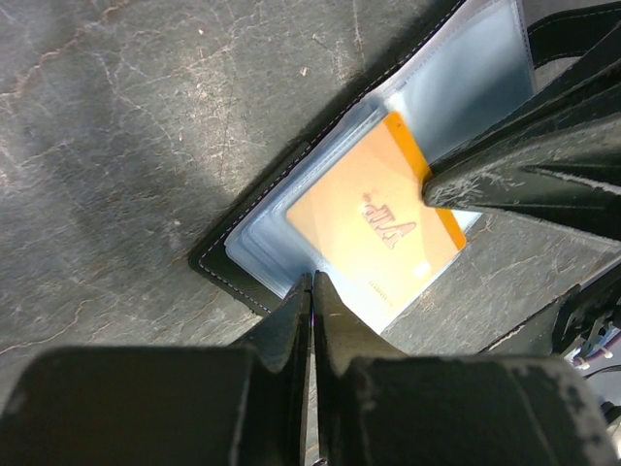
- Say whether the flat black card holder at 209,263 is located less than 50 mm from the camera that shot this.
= No.
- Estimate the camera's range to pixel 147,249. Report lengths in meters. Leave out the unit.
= 0.121
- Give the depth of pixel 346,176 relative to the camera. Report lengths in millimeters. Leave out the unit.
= 138
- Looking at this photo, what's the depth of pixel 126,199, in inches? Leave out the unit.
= 4.4
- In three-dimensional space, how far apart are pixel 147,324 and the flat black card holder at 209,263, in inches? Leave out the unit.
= 1.2
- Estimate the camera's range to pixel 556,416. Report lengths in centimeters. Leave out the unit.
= 3.0
